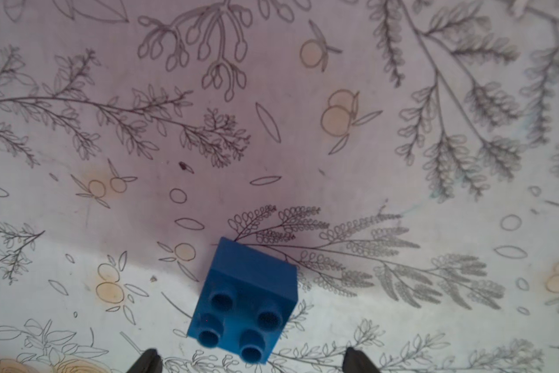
Query: Is the blue brick at (248,295) inside 40 mm of the manipulator's finger tips?
Result: Yep.
